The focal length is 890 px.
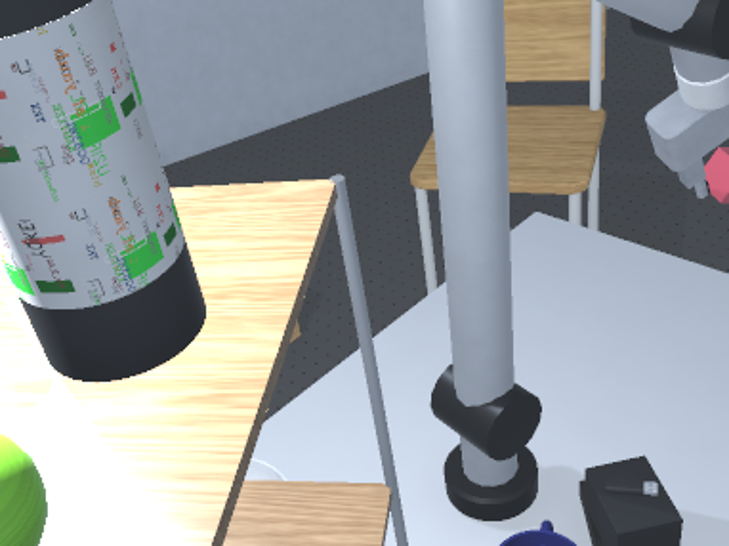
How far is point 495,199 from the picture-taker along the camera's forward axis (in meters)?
0.730

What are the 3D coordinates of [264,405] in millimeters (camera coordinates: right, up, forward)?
(-41, -54, 360)

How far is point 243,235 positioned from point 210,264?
0.027 meters

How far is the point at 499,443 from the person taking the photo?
0.856m

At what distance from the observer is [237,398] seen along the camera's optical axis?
35.9cm

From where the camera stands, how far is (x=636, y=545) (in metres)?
0.816

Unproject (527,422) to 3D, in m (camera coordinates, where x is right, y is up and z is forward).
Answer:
(0.159, -0.147, 0.873)

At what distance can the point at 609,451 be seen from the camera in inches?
38.50

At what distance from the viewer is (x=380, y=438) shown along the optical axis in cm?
60.8

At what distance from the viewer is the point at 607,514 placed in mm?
822

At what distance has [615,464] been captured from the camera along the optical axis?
0.868 m

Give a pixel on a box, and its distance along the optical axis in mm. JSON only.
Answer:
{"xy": [632, 516], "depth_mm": 816}
